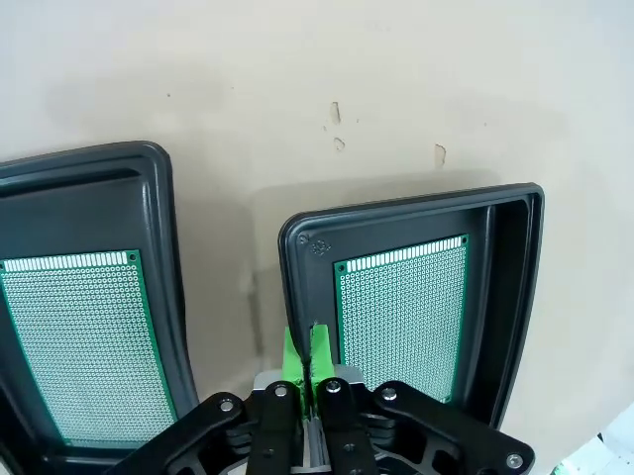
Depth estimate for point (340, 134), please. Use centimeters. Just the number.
14.9
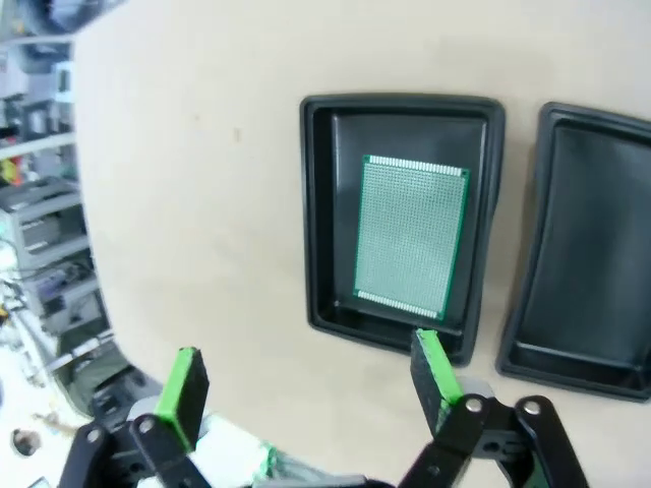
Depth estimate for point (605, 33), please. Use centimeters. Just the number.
15.6
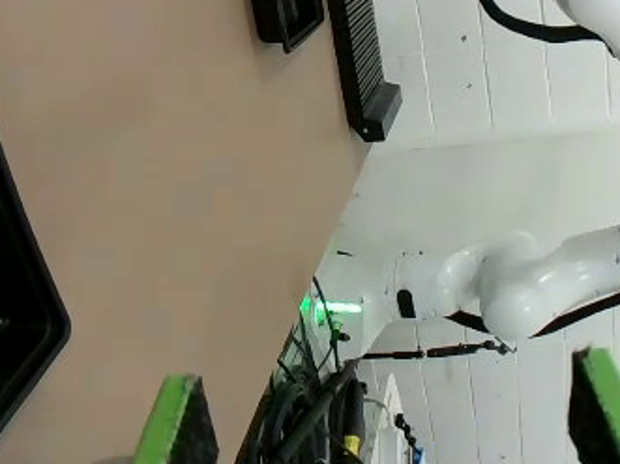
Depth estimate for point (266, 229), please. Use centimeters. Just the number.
60.4
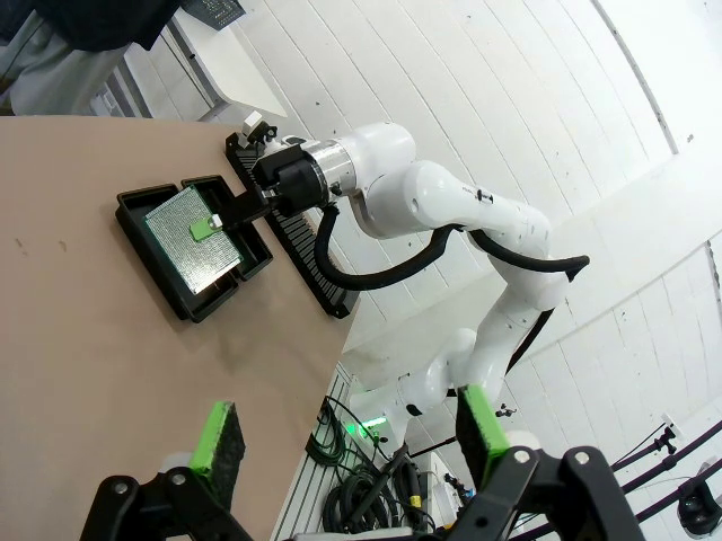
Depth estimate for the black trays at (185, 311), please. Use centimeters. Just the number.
46.3
